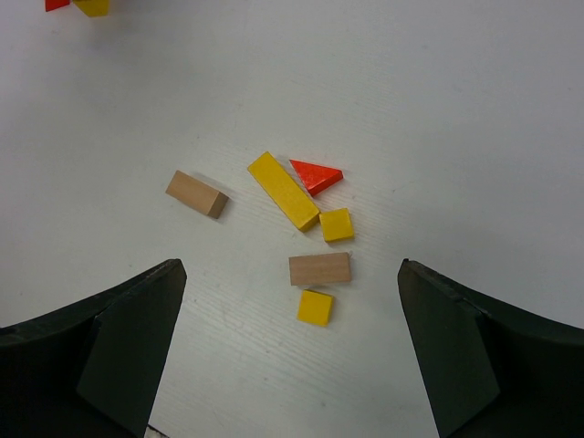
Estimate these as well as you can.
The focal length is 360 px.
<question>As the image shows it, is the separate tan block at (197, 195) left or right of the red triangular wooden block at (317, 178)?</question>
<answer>left</answer>
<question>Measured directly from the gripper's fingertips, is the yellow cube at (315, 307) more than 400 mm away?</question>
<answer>no</answer>
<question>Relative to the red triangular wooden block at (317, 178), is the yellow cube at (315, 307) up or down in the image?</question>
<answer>down</answer>
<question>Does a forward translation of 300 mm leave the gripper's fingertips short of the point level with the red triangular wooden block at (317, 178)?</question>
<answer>no</answer>
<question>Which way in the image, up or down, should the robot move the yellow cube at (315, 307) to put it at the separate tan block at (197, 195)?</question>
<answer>up</answer>
